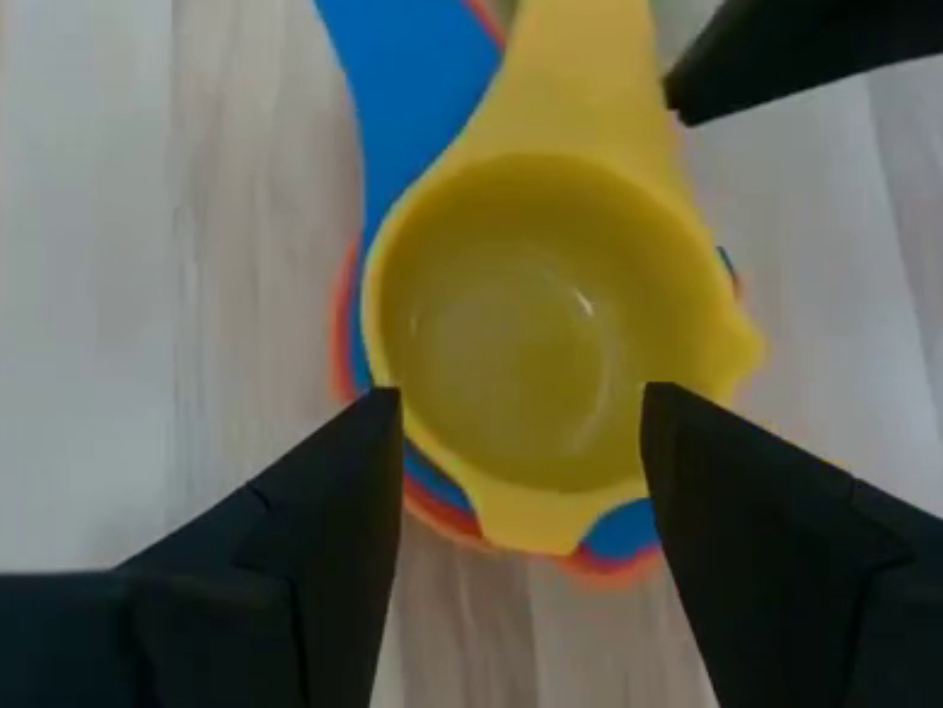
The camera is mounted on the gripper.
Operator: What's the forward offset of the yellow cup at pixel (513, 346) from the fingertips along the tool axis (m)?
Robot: 0.062 m
